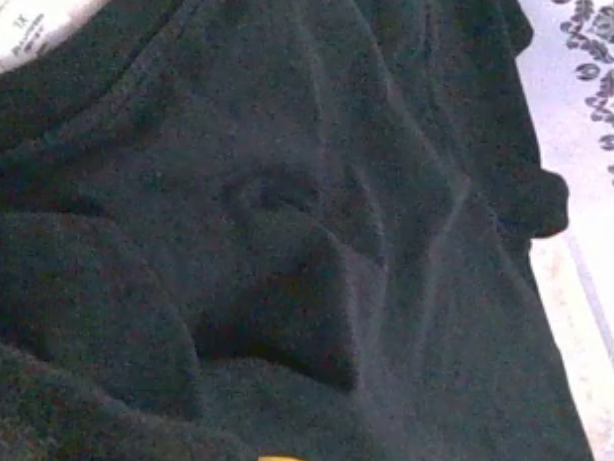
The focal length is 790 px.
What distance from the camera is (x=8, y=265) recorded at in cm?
18.5

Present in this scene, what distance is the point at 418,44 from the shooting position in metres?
0.409

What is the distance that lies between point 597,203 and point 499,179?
0.545ft

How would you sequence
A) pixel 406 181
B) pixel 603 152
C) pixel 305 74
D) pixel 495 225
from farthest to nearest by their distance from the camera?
pixel 603 152
pixel 495 225
pixel 406 181
pixel 305 74

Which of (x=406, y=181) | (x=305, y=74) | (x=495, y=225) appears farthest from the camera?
(x=495, y=225)

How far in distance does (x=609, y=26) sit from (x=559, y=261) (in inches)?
6.63

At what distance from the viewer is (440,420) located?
35.8 cm

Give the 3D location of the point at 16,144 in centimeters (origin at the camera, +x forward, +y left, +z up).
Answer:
(20.4, 7.8, 2.3)

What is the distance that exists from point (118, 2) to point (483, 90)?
287 mm

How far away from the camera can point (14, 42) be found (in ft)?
0.702

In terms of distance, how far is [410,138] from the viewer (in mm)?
372

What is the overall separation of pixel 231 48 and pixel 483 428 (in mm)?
229

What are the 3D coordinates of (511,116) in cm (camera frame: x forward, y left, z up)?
(48.4, -12.3, 6.9)

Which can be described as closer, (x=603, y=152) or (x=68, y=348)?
(x=68, y=348)

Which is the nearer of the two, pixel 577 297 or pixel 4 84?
pixel 4 84

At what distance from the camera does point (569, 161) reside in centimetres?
59.4

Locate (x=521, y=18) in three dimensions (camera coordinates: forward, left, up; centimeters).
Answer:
(51.2, -13.7, 13.6)

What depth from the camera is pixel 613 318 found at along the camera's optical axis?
68.2 cm

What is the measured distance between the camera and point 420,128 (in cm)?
39.9

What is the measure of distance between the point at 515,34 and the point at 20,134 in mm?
387

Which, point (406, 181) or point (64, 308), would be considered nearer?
point (64, 308)

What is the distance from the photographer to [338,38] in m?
0.336

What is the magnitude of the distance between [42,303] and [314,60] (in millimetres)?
170
